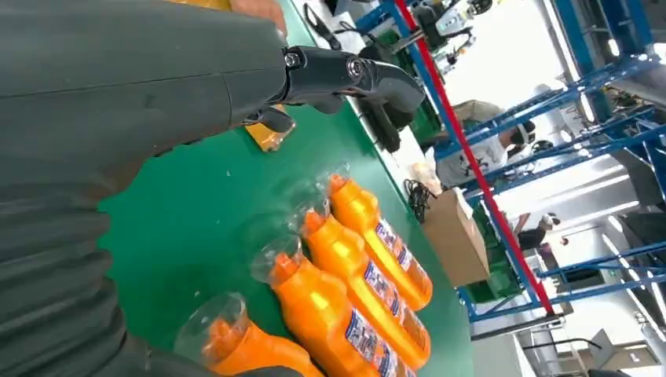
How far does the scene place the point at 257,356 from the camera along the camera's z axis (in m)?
0.247

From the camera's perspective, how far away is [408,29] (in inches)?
73.76

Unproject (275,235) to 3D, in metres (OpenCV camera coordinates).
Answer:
(-0.073, 0.052, 0.393)

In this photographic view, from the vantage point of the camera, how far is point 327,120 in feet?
2.136

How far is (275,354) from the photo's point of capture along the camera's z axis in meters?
0.262

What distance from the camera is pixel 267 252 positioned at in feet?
1.103

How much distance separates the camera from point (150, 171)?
28.7 cm

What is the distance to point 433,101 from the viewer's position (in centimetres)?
201.8

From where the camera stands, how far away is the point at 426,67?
76.16 inches

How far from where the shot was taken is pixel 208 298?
0.941 feet
